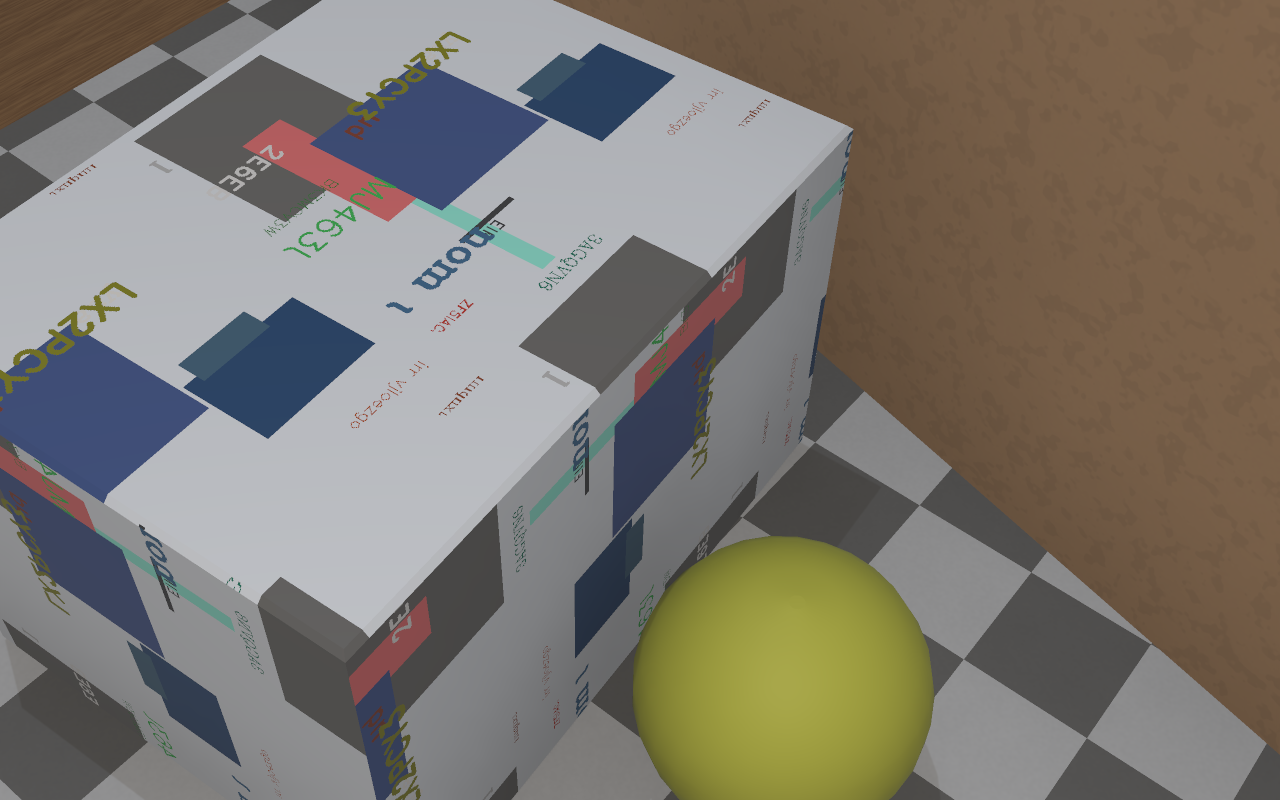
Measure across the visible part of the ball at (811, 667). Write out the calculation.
Physical size ≈ 3.8 cm
Opposite edges: (634, 667), (930, 667)
Size in the image = 930 − 634 = 296 px
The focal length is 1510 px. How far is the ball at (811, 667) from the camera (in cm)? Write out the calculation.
Depth = focal length × physical size / size in the image = 1510 × 3.8 / 296 = 19.4 cm
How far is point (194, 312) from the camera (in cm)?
17.8
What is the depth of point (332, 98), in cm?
20.5
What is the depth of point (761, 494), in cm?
24.8
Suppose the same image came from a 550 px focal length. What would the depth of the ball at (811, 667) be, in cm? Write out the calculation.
Depth = focal length × physical size / size in the image = 550 × 3.8 / 296 = 7.1 cm
